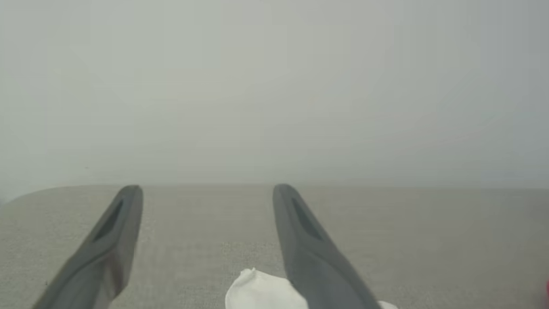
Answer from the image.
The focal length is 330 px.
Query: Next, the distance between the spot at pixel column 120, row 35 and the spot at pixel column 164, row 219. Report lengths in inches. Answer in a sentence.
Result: It comes to 14.9 inches.
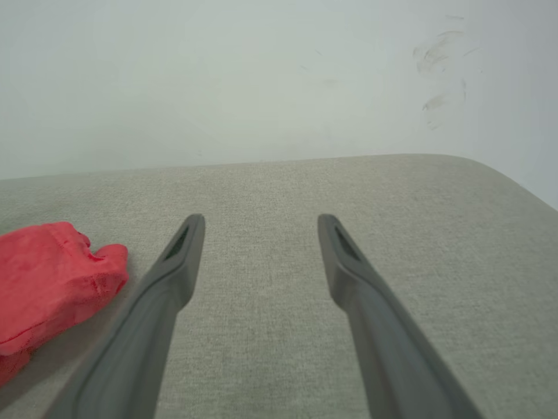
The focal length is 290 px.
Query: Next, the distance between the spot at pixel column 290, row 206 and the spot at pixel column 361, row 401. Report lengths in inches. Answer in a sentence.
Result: It comes to 7.3 inches.
